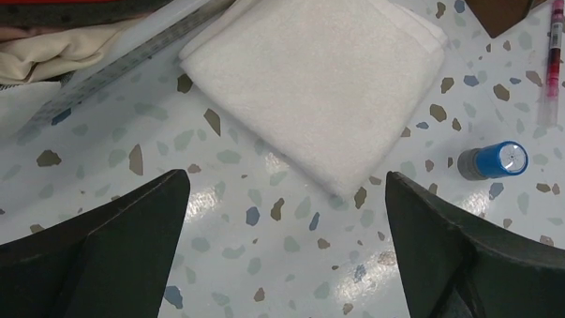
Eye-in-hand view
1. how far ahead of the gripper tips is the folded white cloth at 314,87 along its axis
Around 14.7 cm to go.
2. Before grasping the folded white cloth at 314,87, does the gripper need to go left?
no
